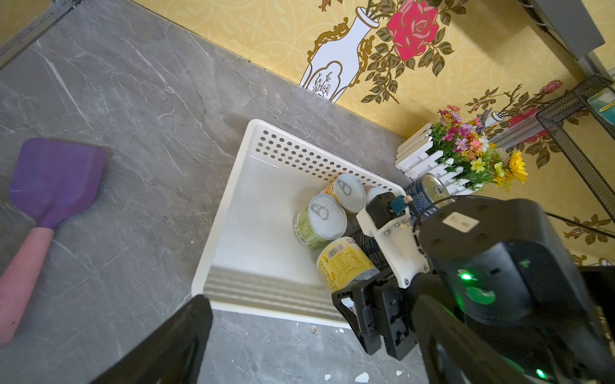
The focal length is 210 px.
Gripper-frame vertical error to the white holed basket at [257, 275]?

171 millimetres down

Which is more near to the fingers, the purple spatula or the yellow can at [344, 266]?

the yellow can

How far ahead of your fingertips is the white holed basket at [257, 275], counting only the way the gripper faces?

170 millimetres

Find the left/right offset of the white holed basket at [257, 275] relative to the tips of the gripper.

78 millimetres left

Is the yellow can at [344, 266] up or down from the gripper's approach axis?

down

